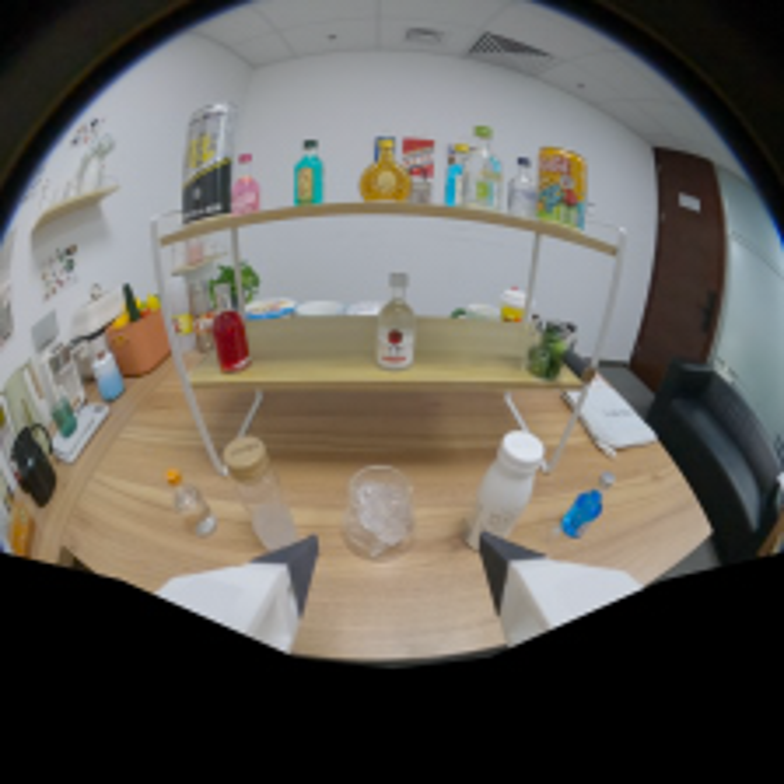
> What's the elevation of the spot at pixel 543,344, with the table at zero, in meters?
Approximately 0.201 m
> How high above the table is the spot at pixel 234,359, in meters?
Approximately 0.176 m
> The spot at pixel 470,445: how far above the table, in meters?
Approximately 0.000 m
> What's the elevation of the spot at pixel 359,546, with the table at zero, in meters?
Approximately 0.015 m
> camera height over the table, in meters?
Approximately 0.318 m
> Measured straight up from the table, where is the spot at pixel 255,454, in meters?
Approximately 0.144 m
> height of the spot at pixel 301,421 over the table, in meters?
Approximately 0.000 m
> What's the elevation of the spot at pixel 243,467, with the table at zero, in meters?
Approximately 0.143 m
